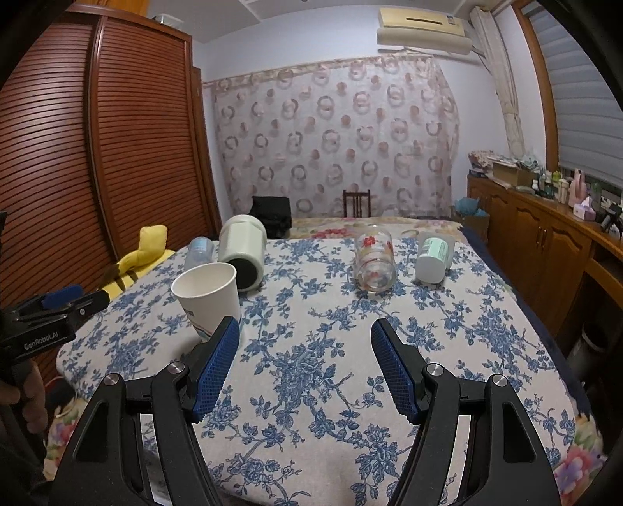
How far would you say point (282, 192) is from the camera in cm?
220.7

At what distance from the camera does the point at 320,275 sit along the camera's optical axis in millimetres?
379

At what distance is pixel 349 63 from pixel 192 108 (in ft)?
4.62

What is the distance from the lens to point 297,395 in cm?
18.7

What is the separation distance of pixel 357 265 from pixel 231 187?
224.0cm

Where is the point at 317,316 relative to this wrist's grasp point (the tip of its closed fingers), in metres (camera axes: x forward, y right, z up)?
(0.159, 0.015, -0.034)

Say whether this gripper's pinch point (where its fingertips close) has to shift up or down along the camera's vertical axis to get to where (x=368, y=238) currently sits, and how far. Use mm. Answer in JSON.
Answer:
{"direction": "up", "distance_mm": 66}

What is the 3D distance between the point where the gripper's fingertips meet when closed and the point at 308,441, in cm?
10.5

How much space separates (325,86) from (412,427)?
2265mm

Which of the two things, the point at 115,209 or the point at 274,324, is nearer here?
the point at 274,324

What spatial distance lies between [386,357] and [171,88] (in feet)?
4.89

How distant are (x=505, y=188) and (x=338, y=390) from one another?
177.7 centimetres

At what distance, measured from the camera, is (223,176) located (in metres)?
2.25

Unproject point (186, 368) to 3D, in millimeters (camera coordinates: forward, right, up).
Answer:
(74, -44, -40)

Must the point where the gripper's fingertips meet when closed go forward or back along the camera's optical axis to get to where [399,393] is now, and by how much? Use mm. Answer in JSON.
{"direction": "back", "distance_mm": 55}

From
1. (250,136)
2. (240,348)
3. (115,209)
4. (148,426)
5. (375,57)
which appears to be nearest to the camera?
(148,426)

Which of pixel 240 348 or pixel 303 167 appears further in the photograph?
pixel 303 167

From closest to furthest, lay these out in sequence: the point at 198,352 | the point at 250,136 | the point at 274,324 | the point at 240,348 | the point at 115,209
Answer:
the point at 198,352, the point at 240,348, the point at 274,324, the point at 115,209, the point at 250,136

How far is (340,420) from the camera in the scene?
6.28 inches

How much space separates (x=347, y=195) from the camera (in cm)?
209.1

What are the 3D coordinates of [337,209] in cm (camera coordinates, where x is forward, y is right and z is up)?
(217.7, 29.5, 45.0)

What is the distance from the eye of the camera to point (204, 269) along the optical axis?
0.25 meters

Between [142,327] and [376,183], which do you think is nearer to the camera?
[142,327]

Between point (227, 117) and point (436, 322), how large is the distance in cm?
243.0

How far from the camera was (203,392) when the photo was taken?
0.224ft

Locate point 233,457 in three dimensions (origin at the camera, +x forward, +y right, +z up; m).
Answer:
(0.130, -0.055, -0.153)

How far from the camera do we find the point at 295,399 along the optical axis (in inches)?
7.22
